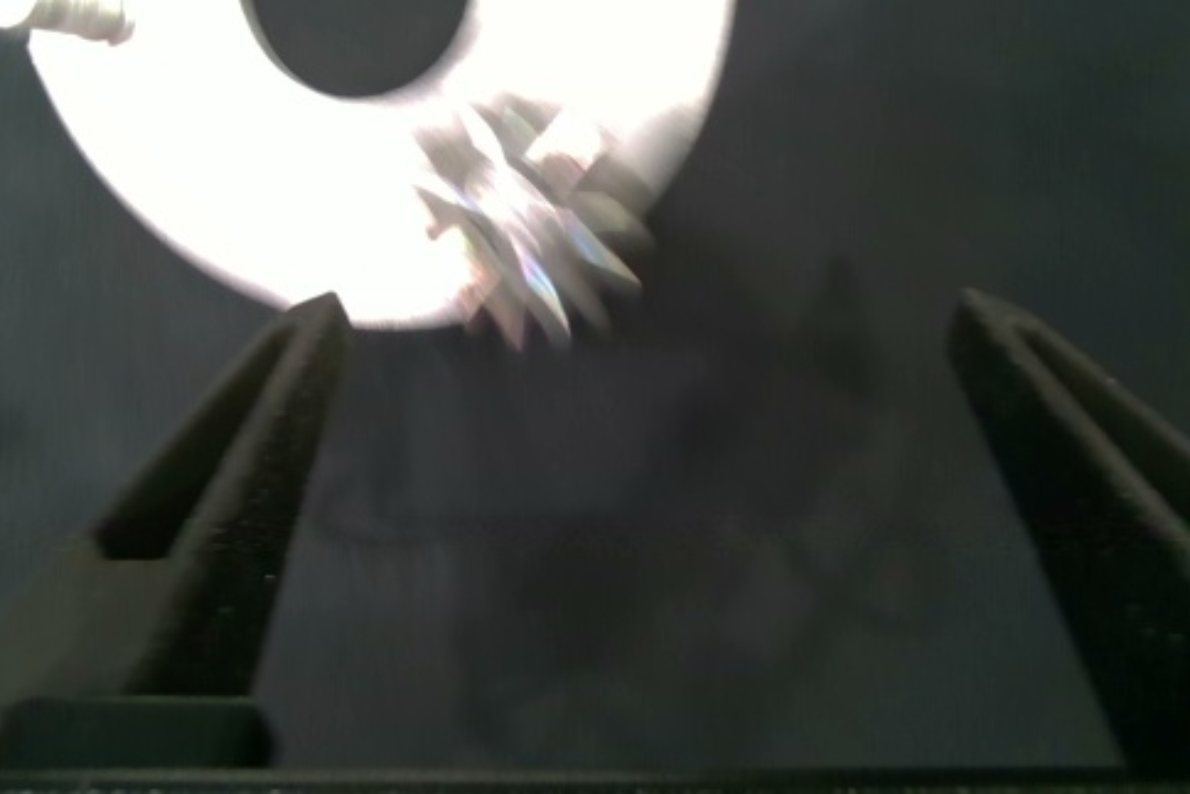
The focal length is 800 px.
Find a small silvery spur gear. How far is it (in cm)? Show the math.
Pixel: (522, 183)
Edge pixels: (500, 104), (569, 311)
Apparent size = sqrt((569 - 500)^2 + (311 - 104)^2) = 218 px
Physical size: about 4.6 cm
Distance from the camera = focal length * physical size / apparent size = 800 * 4.6 / 218 = 16.9 cm
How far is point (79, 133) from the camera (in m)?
0.159
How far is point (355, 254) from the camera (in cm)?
16.7
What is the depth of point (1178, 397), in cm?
18.2
